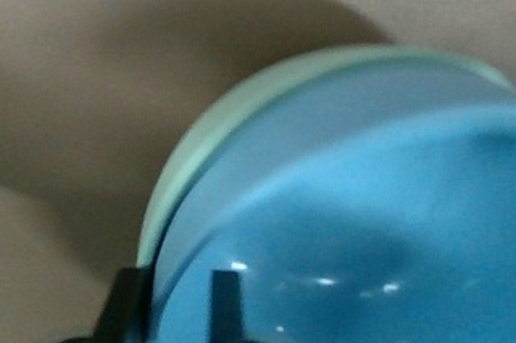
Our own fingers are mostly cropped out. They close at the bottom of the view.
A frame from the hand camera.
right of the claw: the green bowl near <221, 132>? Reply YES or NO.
YES
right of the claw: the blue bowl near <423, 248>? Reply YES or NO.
YES
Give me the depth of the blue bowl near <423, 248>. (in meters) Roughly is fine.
about 0.20m
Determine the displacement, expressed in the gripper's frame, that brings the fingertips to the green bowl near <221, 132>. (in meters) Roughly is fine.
right 0.01m; up 0.05m; forward 0.01m
